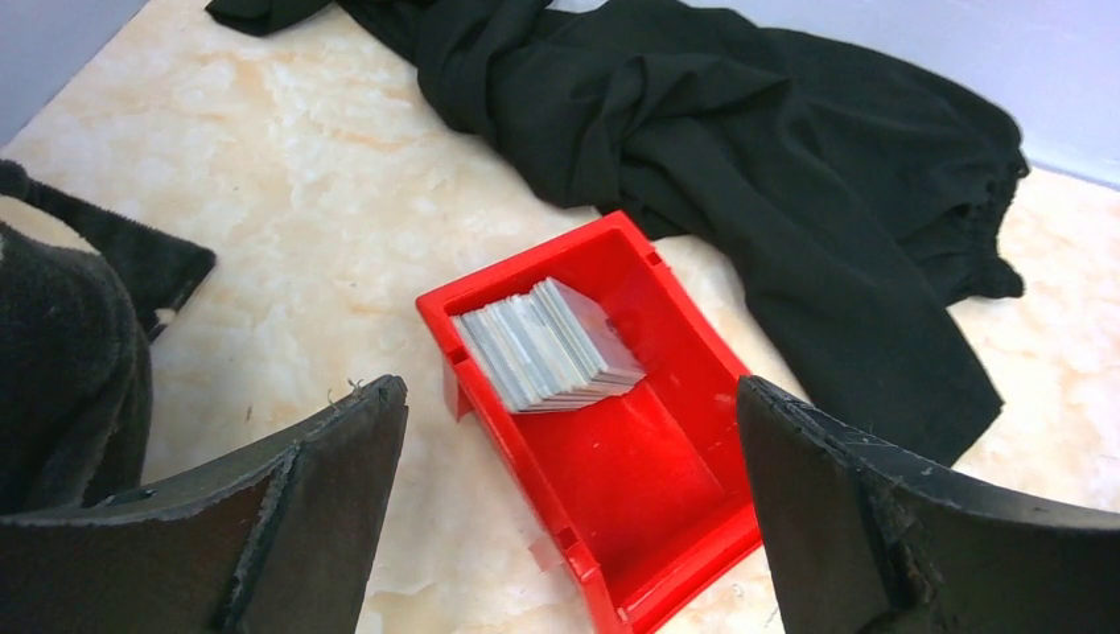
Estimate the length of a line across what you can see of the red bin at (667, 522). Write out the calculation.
Physical span ≈ 17.8 cm
Edges: (522, 252), (719, 578)
Span in the image = sqrt((719 - 522)^2 + (578 - 252)^2) = 381 px
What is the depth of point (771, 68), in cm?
43.6
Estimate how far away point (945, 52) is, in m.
0.460
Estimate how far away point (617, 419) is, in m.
0.329
